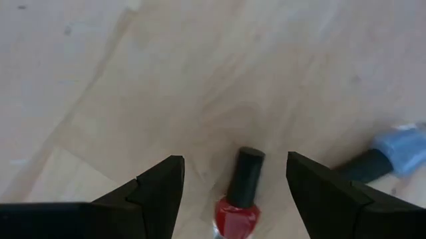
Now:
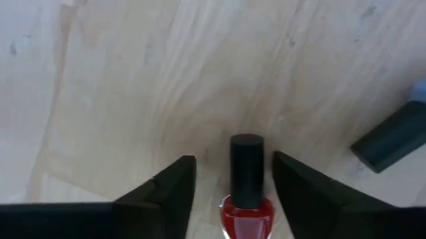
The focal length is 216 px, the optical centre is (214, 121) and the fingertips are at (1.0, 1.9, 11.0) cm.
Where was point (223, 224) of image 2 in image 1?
[215, 216]
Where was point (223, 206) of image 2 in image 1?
[219, 202]
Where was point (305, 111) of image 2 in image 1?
[298, 140]
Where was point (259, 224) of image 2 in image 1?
[246, 222]
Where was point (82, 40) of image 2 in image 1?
[133, 41]
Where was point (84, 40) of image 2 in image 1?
[135, 41]
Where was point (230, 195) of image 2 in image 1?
[226, 195]
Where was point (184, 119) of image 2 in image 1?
[202, 126]
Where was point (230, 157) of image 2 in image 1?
[235, 164]
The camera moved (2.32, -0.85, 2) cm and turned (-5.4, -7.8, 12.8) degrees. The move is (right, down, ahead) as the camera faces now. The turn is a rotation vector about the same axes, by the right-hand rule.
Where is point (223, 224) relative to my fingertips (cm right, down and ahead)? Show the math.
Match in image 1: (215, 216)
Lens distortion: small
With the camera's turn undone = (215, 216) rotated by (5.4, 7.8, -12.8) degrees = (262, 188)
Parallax in x = 262 - 223 = 39 px
Pixels from centre = 262 - 214 = 48 px
Depth = (focal length * move right - pixels from centre * move ahead) / parallax = (216 * 2.32 - 48 * 2) / 39 = (501.12 - 96) / 39 = 405.12 / 39 = 10.4 cm
Right of the camera = (x - centre x) * depth / focal length = (223 - 214) * 10.4 / 216 = 0.4 cm
Down from the camera = (y - centre y) * depth / focal length = (224 - 121) * 10.4 / 216 = 5.0 cm
Offset = (right, down, depth) - fingertips = (0.4, 5.0, 10.4) - (1.0, 1.9, 11.0) = (-0.6, 3.1, -0.6) cm
Between the fingers? no
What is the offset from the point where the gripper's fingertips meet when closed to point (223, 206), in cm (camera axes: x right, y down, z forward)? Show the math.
Match in image 1: (219, 202)
Lens distortion: small
With the camera's turn undone = (219, 202) rotated by (5.4, 7.8, -12.8) degrees = (263, 175)
Parallax in x = 263 - 223 = 40 px
Pixels from centre = 263 - 214 = 49 px
Depth = (focal length * move right - pixels from centre * move ahead) / parallax = (216 * 2.32 - 49 * 2) / 40 = (501.12 - 98) / 40 = 403.12 / 40 = 10.1 cm
Right of the camera = (x - centre x) * depth / focal length = (223 - 214) * 10.1 / 216 = 0.4 cm
Down from the camera = (y - centre y) * depth / focal length = (206 - 121) * 10.1 / 216 = 4.0 cm
Offset = (right, down, depth) - fingertips = (0.4, 4.0, 10.1) - (1.0, 1.9, 11.0) = (-0.6, 2.1, -0.9) cm
Between the fingers? maybe
